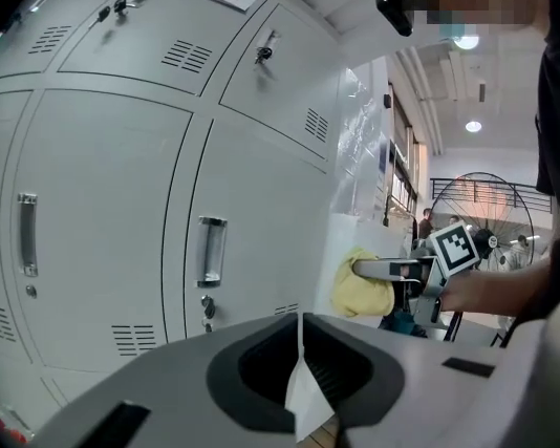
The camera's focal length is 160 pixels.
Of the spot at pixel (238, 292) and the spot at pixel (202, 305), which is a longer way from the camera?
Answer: spot at pixel (238, 292)
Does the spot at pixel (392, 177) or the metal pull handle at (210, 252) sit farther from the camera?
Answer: spot at pixel (392, 177)
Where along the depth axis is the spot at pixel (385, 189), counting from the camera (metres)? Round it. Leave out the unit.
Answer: 1.55
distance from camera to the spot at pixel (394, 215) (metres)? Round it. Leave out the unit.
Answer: 1.61
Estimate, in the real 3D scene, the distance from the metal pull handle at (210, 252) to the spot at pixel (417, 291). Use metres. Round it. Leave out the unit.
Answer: 0.32
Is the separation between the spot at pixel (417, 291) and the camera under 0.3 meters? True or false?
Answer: true
